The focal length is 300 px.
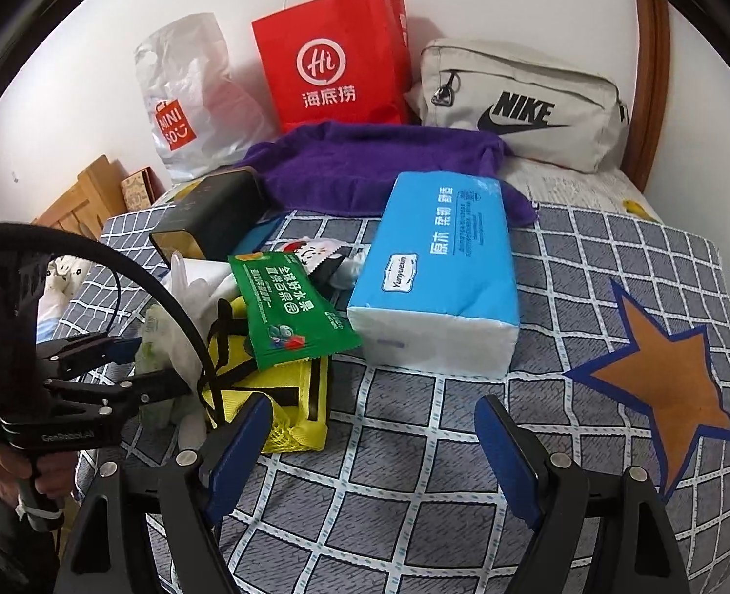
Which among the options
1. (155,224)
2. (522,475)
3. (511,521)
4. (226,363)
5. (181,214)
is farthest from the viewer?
(155,224)

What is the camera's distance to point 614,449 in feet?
0.367

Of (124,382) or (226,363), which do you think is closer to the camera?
(124,382)

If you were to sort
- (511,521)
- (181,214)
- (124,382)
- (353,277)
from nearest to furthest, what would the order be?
(511,521), (124,382), (353,277), (181,214)

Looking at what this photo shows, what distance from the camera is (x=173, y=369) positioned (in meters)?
0.151

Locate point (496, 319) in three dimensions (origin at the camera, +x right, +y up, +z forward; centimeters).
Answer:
(6.2, -1.0, 13.3)

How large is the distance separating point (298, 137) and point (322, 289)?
0.377 meters

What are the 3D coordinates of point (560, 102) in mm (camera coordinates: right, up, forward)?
(281, 293, 303)

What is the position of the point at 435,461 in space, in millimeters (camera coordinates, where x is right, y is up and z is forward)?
(38, -87, 140)

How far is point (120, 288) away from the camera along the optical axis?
0.301 metres

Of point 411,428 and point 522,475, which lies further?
point 411,428

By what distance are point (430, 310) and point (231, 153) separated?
19.88 inches

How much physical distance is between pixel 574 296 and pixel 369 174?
27.5 cm

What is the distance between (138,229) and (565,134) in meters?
0.694

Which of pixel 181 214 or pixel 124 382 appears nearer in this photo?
pixel 124 382

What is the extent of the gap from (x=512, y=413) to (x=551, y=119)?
16.30 inches

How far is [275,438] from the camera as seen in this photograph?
0.142 meters

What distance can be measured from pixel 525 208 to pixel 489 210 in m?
0.107

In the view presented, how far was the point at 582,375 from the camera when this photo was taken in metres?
0.149

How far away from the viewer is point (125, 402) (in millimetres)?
116

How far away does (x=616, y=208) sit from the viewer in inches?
10.80

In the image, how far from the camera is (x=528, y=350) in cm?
17.1

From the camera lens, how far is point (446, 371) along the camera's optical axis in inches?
6.72
